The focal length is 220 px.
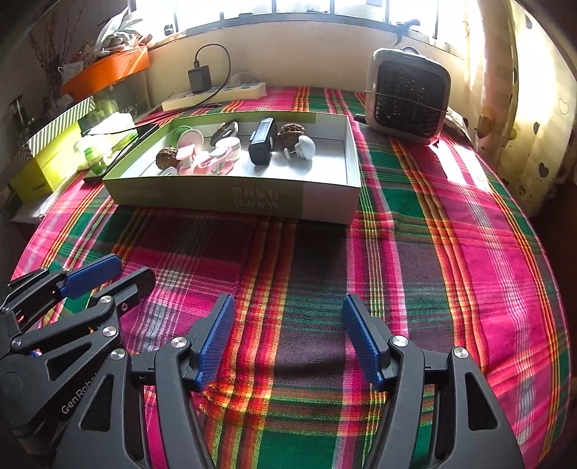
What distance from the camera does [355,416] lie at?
0.081 m

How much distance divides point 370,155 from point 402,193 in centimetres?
7.2

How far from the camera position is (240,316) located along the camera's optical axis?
0.120m

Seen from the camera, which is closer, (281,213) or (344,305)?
(344,305)

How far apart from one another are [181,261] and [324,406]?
0.129 m

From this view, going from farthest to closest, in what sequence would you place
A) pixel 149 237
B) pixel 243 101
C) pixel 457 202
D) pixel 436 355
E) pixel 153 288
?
1. pixel 243 101
2. pixel 457 202
3. pixel 149 237
4. pixel 153 288
5. pixel 436 355

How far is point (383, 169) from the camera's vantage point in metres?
0.211

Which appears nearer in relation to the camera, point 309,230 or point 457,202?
point 309,230

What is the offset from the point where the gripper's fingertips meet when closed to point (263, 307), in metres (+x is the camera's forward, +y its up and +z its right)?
(-0.006, -0.002, -0.014)

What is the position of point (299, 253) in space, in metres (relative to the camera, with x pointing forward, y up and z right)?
(0.147, -0.008, 0.009)

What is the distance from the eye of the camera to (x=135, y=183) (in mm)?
158

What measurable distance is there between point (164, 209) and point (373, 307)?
186 millimetres

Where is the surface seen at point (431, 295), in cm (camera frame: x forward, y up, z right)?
(12.1, -3.6, 9.6)

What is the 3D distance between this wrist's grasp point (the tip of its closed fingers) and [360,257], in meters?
0.057

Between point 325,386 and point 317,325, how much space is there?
0.035 m

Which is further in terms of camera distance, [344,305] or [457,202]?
[457,202]

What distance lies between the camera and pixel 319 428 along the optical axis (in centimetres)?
7.9

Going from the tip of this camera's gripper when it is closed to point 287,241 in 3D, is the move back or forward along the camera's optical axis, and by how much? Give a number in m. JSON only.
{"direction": "forward", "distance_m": 0.023}

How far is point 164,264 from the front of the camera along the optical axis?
0.142 metres

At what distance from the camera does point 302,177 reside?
197 millimetres

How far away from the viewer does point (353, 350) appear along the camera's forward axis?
0.345 ft

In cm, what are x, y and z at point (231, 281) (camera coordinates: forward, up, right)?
(13.4, -2.5, -3.4)

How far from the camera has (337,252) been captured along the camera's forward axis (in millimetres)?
146

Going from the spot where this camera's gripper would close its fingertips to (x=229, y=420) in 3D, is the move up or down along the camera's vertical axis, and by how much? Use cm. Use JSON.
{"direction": "down", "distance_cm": 5.3}

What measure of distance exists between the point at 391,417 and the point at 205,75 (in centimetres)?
58.8

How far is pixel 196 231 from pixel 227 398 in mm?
120

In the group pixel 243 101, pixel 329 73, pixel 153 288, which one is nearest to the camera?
pixel 153 288
